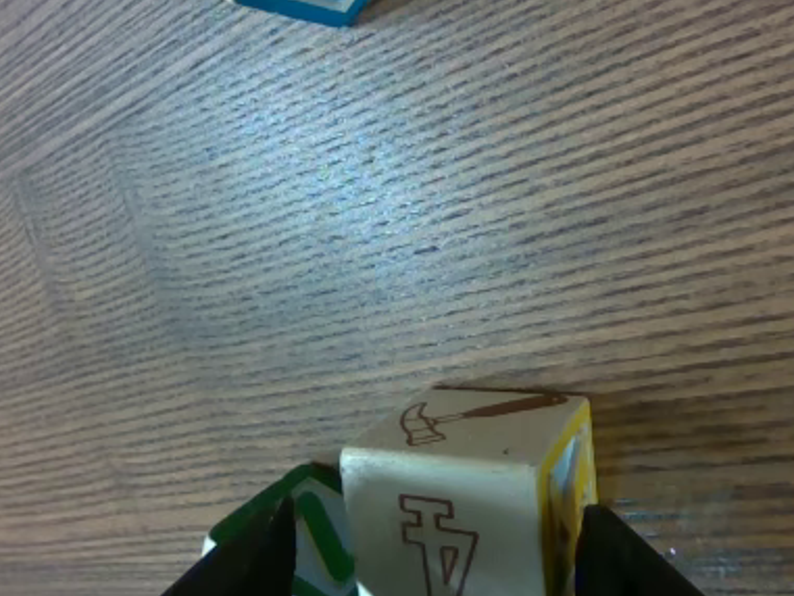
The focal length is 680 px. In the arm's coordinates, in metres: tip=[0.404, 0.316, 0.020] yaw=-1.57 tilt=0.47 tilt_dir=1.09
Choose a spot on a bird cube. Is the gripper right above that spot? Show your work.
Bird cube: at (467, 474)
Spot straight below the gripper: (434, 536)
Offset right in the picture ≈ 0.005 m
Offset up in the picture ≈ 0.010 m
Picture right, in the arm's axes = (cos(yaw), sin(yaw)) = (cos(-1.57), sin(-1.57)) = (0.001, -1.000)
Picture up, in the arm's axes = (-sin(yaw), cos(yaw)) = (1.000, 0.001)
Move = offset right × picture right + offset up × picture up = 0.005 × (0.001, -1.000) + 0.010 × (1.000, 0.001) = (0.010, -0.005) m
Target = tip + move = (0.404, 0.316) + (0.010, -0.005) = (0.414, 0.311) m
Length of the move = √(0.010² + (-0.005)²) = 0.011 m
Lined up (within 0.02 m)? 0.011 < 0.02, so yes
